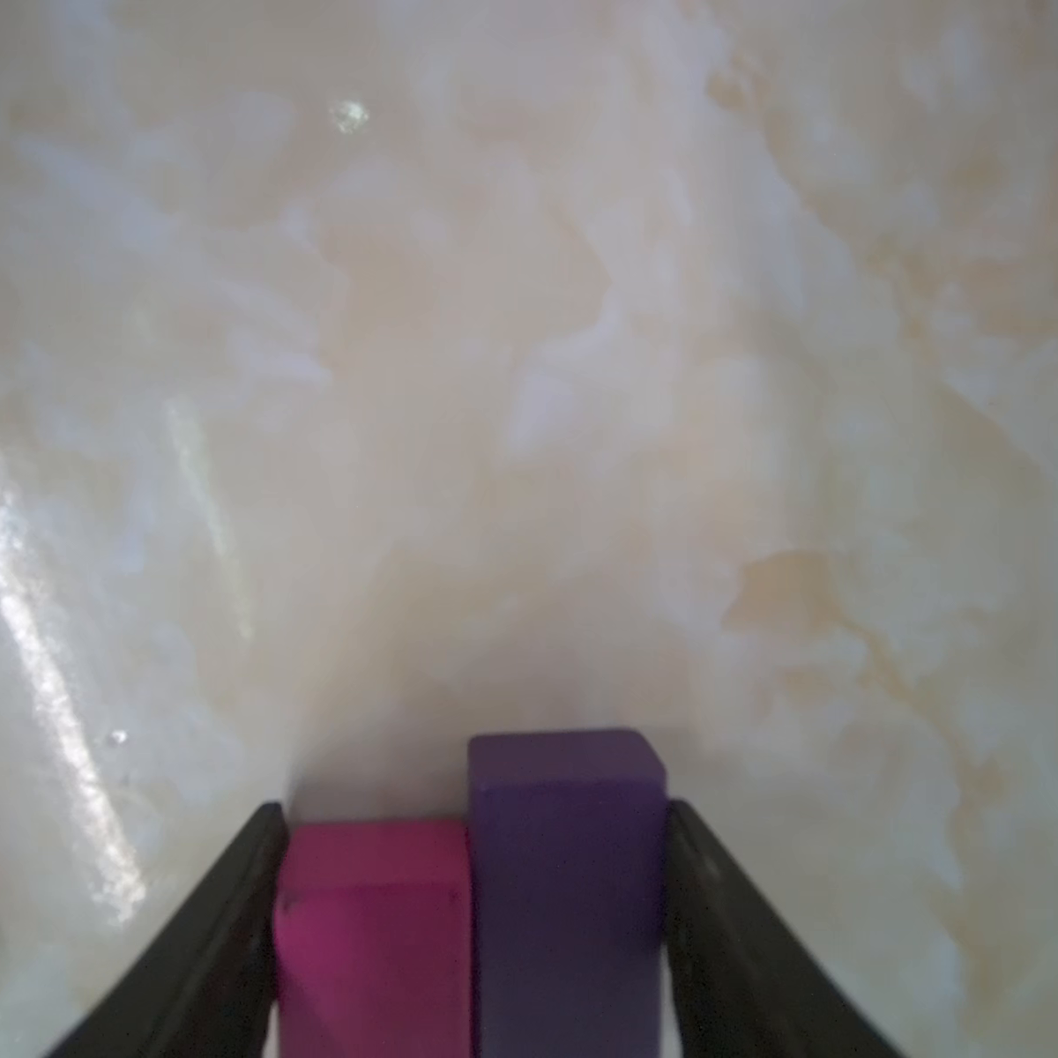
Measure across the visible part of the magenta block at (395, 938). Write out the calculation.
Actual span ≈ 2.8 cm
Endpoints: (274, 939), (473, 938)
Span in the image = √((473 - 274)² + (939 - 938)²) = 199 px
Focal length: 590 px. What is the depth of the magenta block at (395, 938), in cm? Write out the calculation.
Distance = focal length × actual span / span in the image = 590 × 2.8 / 199 = 8.3 cm
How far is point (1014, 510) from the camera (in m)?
0.107
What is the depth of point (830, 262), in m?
0.099
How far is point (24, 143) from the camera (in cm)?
8.6
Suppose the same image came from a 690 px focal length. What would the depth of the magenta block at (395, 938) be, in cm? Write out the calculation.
Distance = focal length × actual span / span in the image = 690 × 2.8 / 199 = 9.7 cm
